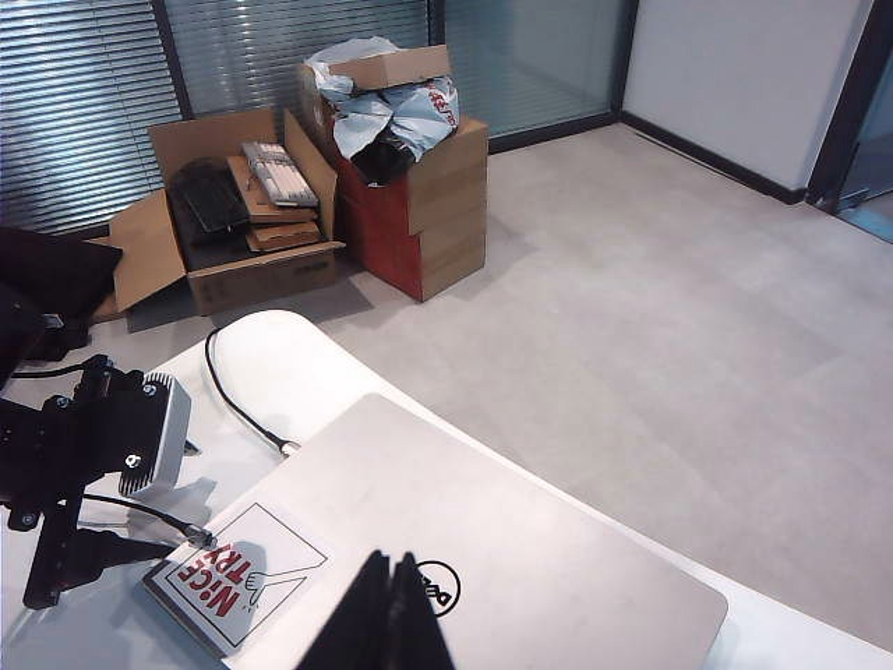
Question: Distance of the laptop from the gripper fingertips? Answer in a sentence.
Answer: From the end effector fingertips to the laptop it is 360 mm.

